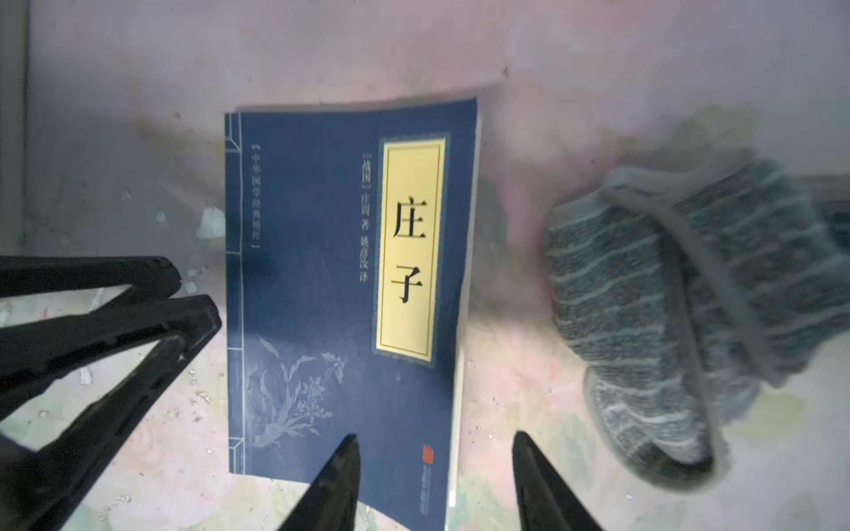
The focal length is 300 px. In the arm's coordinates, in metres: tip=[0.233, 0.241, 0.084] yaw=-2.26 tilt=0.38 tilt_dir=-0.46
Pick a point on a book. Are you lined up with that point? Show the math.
Book: at (349, 186)
Where the gripper would land: (443, 379)
Gap right in the picture ~ -0.047 m
Gap up in the picture ~ 0.083 m
Picture right, in the arm's axes = (cos(yaw), sin(yaw)) = (cos(-2.26), sin(-2.26)) = (-0.636, -0.772)
Picture up, in the arm's axes = (-sin(yaw), cos(yaw)) = (0.772, -0.636)
Move = gap right * picture right + gap up * picture up = -0.047 * (-0.636, -0.772) + 0.083 * (0.772, -0.636) = (0.094, -0.017) m
Target = tip + move = (0.233, 0.241) + (0.094, -0.017) = (0.327, 0.224) m
Length of the move = sqrt(0.094**2 + (-0.017)**2) = 0.096 m
Lined up (within 0.02 m)? 0.096 >= 0.02, so no
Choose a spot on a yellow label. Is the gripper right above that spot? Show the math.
Yellow label: at (411, 198)
Where the gripper would land: (443, 379)
Gap right in the picture ~ -0.015 m
Gap up in the picture ~ 0.077 m
Picture right, in the arm's axes = (cos(yaw), sin(yaw)) = (cos(-2.26), sin(-2.26)) = (-0.636, -0.772)
Picture up, in the arm's axes = (-sin(yaw), cos(yaw)) = (0.772, -0.636)
Move = gap right * picture right + gap up * picture up = -0.015 * (-0.636, -0.772) + 0.077 * (0.772, -0.636) = (0.069, -0.037) m
Target = tip + move = (0.233, 0.241) + (0.069, -0.037) = (0.302, 0.204) m
Length of the move = sqrt(0.069**2 + (-0.037)**2) = 0.078 m
Lined up (within 0.02 m)? 0.078 >= 0.02, so no
